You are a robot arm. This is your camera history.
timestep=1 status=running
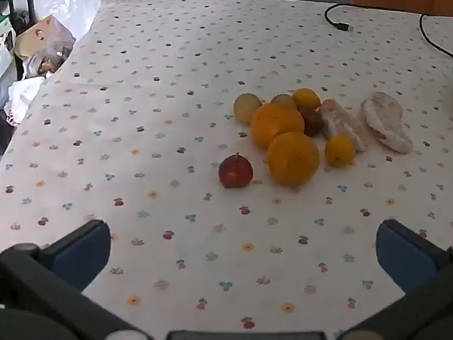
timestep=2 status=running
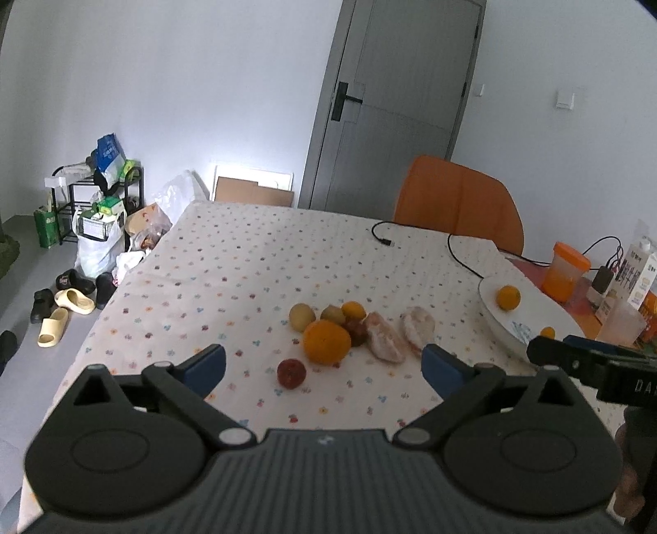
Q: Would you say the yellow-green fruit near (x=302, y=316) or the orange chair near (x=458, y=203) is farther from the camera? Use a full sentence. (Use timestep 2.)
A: Seen from the camera, of the yellow-green fruit near (x=302, y=316) and the orange chair near (x=458, y=203) the further one is the orange chair.
